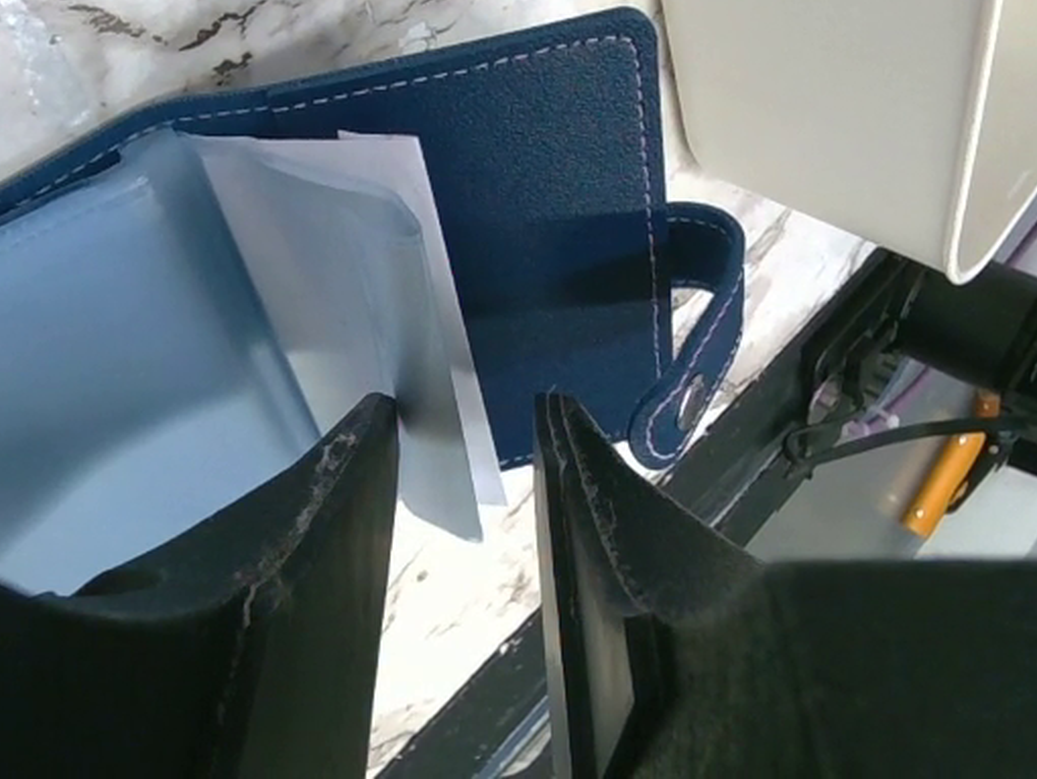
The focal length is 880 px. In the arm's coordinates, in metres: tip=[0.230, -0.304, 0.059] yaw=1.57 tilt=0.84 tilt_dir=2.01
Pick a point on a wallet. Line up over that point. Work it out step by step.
Wallet: pixel (525, 106)
Where the gripper would land: (470, 412)
Offset right in the picture ≈ 0.013 m
Offset up in the picture ≈ 0.050 m
Picture right, in the arm's axes = (cos(yaw), sin(yaw)) = (cos(1.57), sin(1.57)) = (0.001, 1.000)
Picture up, in the arm's axes = (-sin(yaw), cos(yaw)) = (-1.000, 0.001)
Move = offset right × picture right + offset up × picture up = 0.013 × (0.001, 1.000) + 0.050 × (-1.000, 0.001) = (-0.050, 0.013) m
New position = tip + move = (0.230, -0.304) + (-0.050, 0.013) = (0.180, -0.291) m
Length of the move = √((-0.050)² + 0.013²) = 0.052 m
Lined up to begin with (within 0.02 m)? 0.052 ≥ 0.02, so no
